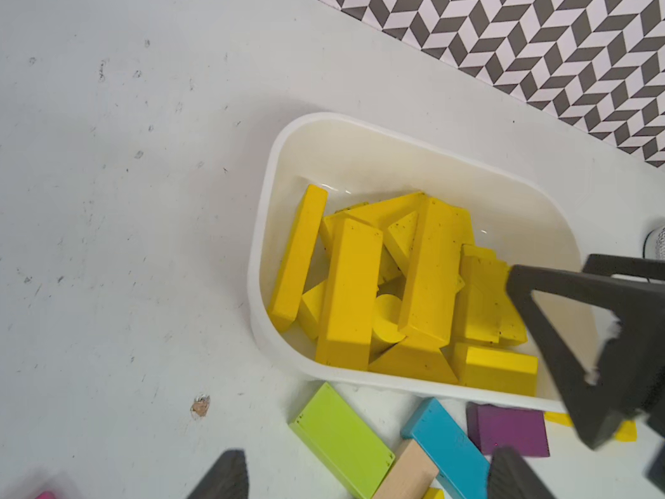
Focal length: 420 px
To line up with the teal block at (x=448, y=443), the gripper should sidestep right.
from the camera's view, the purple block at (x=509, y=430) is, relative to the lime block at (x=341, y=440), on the right.
